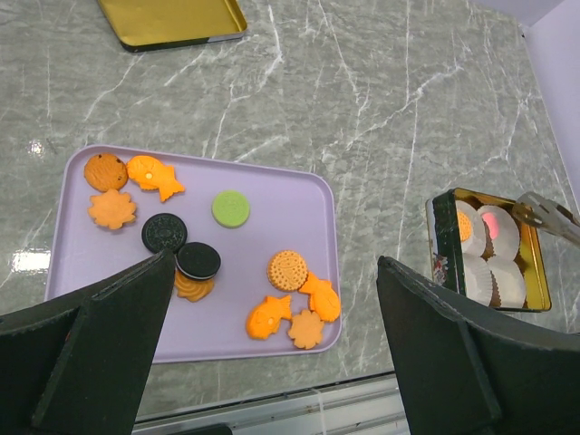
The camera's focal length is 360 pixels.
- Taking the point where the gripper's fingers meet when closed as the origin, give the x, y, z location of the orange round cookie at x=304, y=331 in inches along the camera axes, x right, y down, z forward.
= (0.9, 4.2, 9.8)
